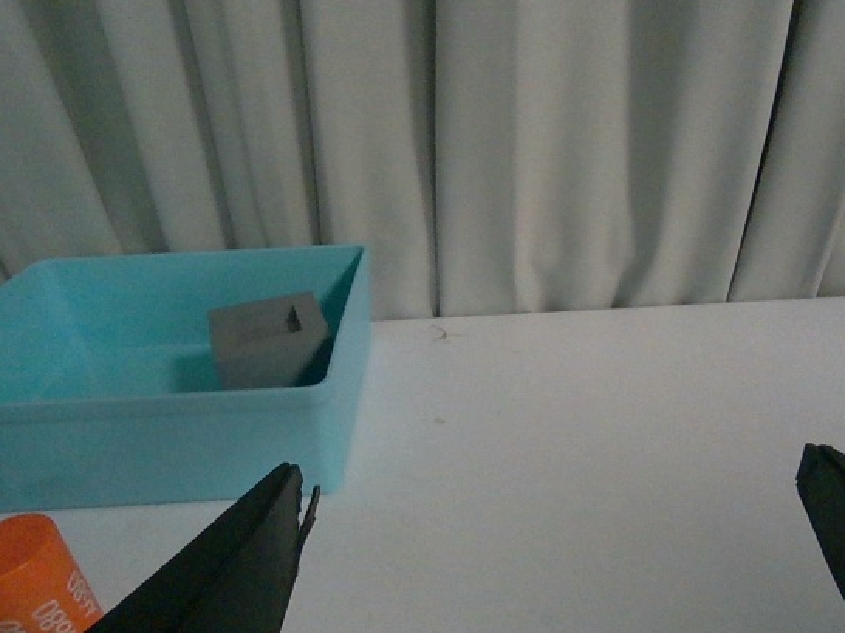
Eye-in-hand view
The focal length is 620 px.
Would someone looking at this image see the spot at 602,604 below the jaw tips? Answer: yes
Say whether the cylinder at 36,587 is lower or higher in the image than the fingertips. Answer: lower
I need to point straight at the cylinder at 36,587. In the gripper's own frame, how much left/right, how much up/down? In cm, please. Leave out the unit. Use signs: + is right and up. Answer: -23.6, -20.3
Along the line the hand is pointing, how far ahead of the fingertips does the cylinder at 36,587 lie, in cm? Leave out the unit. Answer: 13.0
